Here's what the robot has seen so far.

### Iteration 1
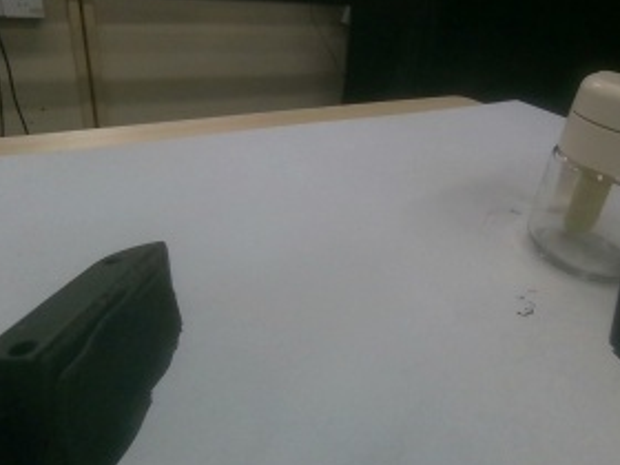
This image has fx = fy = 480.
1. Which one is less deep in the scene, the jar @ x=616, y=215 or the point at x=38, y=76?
The jar @ x=616, y=215, I think.

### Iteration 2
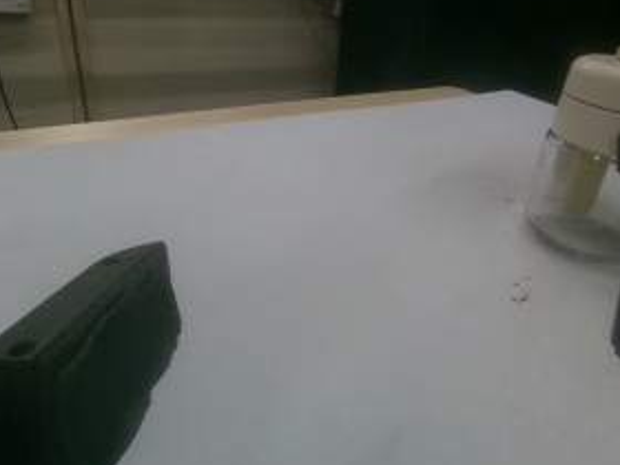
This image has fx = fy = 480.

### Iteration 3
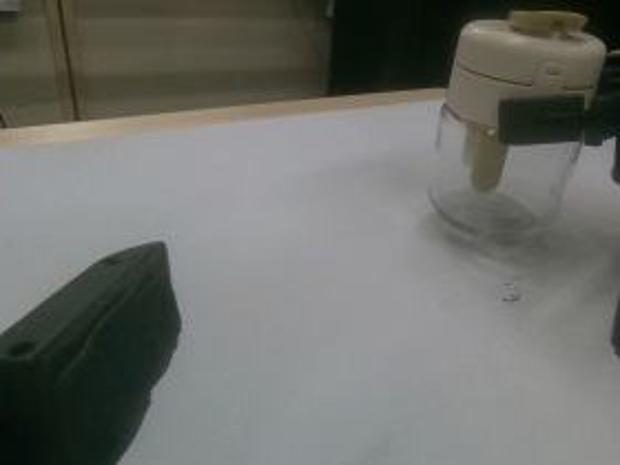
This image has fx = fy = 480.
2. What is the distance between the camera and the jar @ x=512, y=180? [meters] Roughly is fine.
Maybe 0.26 metres.
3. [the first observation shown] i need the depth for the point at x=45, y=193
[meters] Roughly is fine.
Around 0.32 metres.
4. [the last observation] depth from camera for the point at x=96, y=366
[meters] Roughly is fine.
About 0.07 metres from the camera.
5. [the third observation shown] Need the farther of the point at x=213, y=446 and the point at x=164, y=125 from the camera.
The point at x=164, y=125 is more distant.
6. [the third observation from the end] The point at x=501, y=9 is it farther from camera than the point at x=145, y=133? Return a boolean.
true
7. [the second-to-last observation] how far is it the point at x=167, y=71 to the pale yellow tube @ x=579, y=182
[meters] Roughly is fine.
roughly 1.44 metres
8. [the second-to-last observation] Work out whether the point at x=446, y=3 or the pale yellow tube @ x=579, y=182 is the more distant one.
I think the point at x=446, y=3.
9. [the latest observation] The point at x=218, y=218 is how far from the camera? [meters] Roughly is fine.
That's 0.31 metres.
